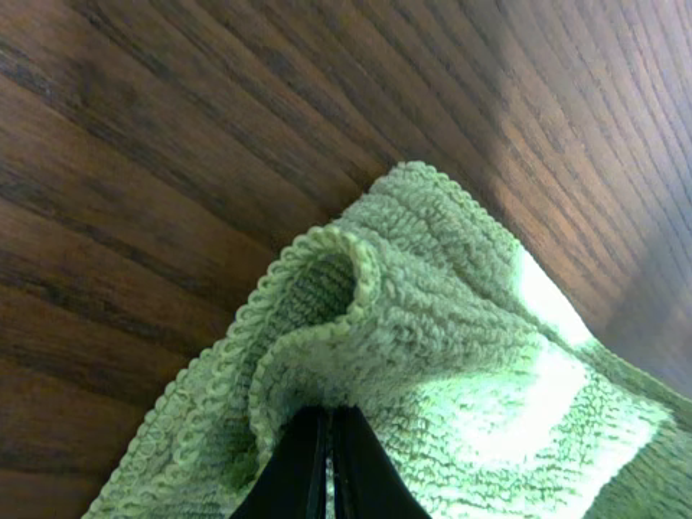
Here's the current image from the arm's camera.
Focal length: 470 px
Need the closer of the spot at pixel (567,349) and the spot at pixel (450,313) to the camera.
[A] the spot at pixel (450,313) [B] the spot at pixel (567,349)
[A] the spot at pixel (450,313)
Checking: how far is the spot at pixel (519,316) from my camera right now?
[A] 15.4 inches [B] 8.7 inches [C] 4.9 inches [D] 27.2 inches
[C] 4.9 inches
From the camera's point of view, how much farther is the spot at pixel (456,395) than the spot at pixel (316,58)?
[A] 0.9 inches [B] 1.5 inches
[B] 1.5 inches
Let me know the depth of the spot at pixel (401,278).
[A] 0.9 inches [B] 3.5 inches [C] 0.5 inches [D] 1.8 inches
[B] 3.5 inches
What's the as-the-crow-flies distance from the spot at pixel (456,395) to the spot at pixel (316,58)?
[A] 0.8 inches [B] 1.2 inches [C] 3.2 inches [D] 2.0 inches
[C] 3.2 inches
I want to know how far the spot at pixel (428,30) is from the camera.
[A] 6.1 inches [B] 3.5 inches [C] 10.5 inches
[B] 3.5 inches
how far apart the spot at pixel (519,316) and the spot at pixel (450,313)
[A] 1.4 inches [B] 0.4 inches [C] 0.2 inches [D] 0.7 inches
[A] 1.4 inches
